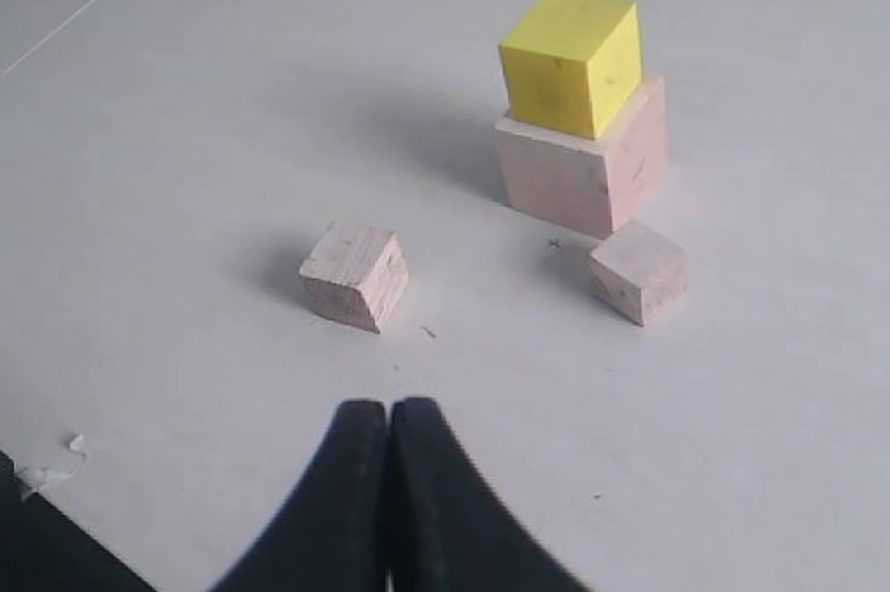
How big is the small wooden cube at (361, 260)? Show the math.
True span ≈ 6.9 cm
Opposite edges: (332, 318), (377, 229)
Span in pixels = √((377 - 332)² + (318 - 229)²) = 100 px
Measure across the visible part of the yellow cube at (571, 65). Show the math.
True span ≈ 8.5 cm
Opposite edges: (503, 65), (642, 65)
Span in pixels = 642 - 503 = 139 px
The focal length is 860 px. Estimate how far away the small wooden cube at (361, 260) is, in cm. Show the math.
Depth = focal length · true span / span in pixels = 860 · 6.9 / 100 = 59.3 cm
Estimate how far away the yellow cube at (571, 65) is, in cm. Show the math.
Depth = focal length · true span / span in pixels = 860 · 8.5 / 139 = 52.6 cm
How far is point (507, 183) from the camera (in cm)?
60.1
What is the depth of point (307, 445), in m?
0.534
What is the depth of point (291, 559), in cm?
7.8
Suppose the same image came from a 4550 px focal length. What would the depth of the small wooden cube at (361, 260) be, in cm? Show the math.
Depth = focal length · true span / span in pixels = 4550 · 6.9 / 100 = 313.9 cm
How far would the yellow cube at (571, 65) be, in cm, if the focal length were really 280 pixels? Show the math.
Depth = focal length · true span / span in pixels = 280 · 8.5 / 139 = 17.1 cm
